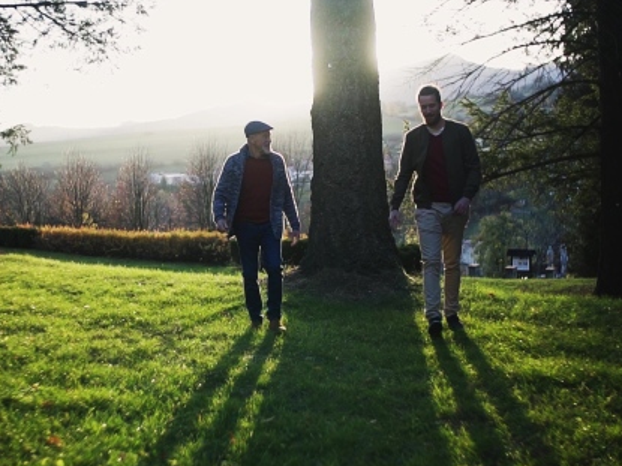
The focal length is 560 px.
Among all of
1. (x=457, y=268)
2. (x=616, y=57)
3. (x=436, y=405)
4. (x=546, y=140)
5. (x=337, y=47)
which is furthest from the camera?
(x=546, y=140)

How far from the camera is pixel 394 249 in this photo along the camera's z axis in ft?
24.7

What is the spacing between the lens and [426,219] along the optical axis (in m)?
5.38

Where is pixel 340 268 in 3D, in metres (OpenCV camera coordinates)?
(0.38, 0.47, 7.32)

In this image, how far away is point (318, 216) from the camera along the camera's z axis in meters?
7.45

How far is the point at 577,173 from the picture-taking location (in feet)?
50.9

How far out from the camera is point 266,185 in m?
5.68

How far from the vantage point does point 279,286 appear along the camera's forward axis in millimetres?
5702

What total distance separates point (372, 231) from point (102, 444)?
187 inches

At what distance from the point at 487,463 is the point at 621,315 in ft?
13.1

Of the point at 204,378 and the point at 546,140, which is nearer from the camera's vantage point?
the point at 204,378

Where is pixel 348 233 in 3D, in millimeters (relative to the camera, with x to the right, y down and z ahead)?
(478, -1, 7300)

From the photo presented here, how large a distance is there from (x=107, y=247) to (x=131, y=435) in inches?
797

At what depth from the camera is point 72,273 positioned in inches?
372

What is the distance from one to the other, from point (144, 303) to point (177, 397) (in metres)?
3.32

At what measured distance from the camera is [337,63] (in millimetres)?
7307

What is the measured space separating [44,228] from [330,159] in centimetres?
2123

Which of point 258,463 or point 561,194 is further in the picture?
point 561,194

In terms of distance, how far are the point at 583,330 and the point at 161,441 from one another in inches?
172

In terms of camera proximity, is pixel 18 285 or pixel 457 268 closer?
pixel 457 268

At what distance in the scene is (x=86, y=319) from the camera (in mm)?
6109

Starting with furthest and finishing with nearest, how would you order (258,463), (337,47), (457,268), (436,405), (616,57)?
(616,57), (337,47), (457,268), (436,405), (258,463)

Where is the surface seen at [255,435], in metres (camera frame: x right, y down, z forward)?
(-0.33, 1.21, 3.34)
